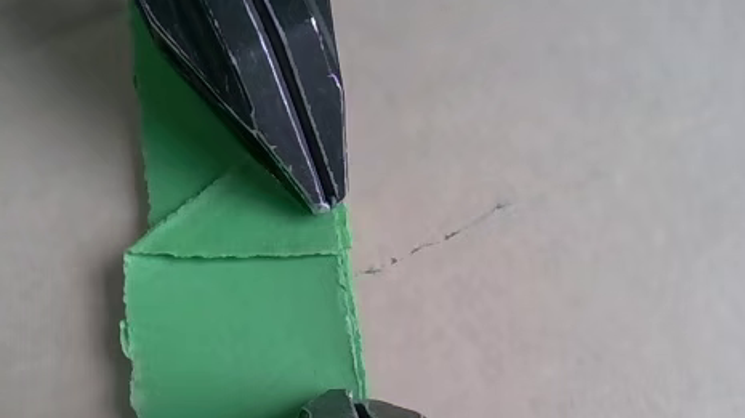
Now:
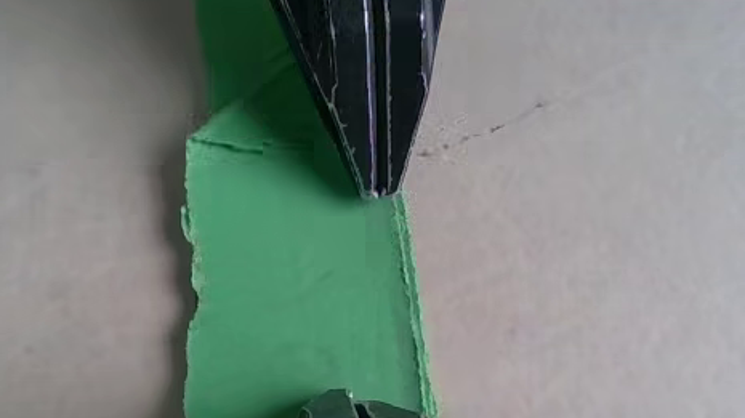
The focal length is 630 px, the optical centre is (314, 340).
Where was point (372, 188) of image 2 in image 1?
moved
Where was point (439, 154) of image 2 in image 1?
[387, 269]
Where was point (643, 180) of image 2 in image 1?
[616, 283]
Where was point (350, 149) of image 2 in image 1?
moved
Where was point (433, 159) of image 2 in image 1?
[380, 275]
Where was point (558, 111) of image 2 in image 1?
[519, 212]
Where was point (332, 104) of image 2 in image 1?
moved
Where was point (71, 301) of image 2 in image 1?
out of view
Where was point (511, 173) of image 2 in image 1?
[466, 284]
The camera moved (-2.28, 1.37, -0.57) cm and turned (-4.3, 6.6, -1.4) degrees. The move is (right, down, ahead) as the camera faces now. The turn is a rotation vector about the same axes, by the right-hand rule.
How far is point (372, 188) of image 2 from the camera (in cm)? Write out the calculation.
Match in image 1: it moved, so can't triangulate
Depth by eye ≈ 11.0 cm
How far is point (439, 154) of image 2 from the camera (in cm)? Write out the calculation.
Match in image 1: (387, 269)
Lens distortion: small
Without the rotation = (387, 269) rotated by (4.3, -6.6, 1.4) degrees = (317, 222)
Shift in x = 317 − 439 = -122 px
Pixels from centre = 317 − 314 = 3 px
Depth = (focal length × move right − pixels from centre × move ahead) / shift = (630 × (-2.28) − 3 × (-0.57)) / (-122) = (-1436.4 − (-1.71)) / (-122) = -1434.69 / (-122) = 11.8 cm
